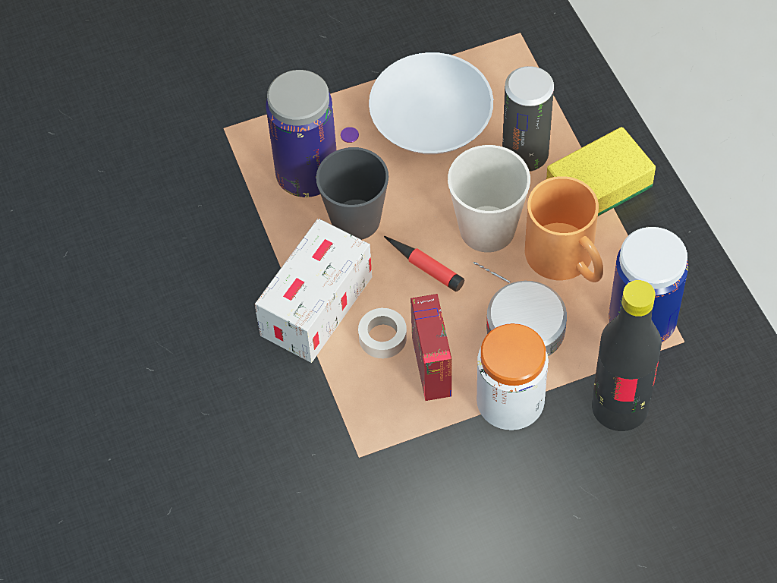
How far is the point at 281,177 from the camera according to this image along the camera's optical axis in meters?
2.087

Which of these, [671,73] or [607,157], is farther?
[671,73]

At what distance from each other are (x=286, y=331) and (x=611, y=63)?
4.037 feet

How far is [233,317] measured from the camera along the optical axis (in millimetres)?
2030

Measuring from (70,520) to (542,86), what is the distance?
0.678 metres

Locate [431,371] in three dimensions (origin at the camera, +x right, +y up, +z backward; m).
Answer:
(0.044, -0.082, -1.916)

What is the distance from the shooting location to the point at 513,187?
204.4 centimetres

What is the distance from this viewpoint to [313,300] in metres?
1.957

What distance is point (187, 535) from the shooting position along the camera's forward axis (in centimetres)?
190.1

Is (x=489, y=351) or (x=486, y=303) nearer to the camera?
(x=489, y=351)

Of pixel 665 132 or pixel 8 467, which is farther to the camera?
pixel 665 132

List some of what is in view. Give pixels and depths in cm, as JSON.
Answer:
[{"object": "mug", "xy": [562, 215], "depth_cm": 206.1}, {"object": "jar", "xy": [300, 129], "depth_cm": 199.1}]

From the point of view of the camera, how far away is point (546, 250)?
1997 mm

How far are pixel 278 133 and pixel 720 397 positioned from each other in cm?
54.8

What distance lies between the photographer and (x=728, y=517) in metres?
1.894

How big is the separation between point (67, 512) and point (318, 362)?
0.307 metres

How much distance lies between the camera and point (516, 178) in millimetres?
2030

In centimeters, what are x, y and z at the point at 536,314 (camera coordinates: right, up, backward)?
(15.7, -2.5, -198.1)
